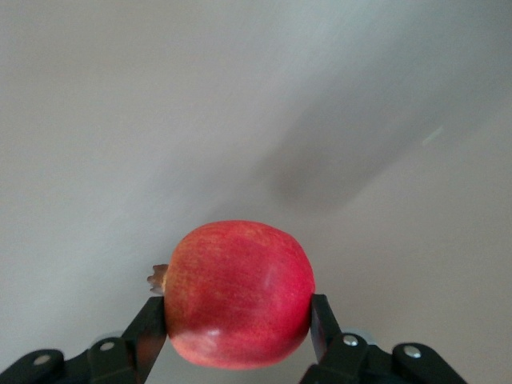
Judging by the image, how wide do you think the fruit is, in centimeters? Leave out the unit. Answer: 7.0
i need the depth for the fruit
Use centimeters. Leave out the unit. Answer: 12.6
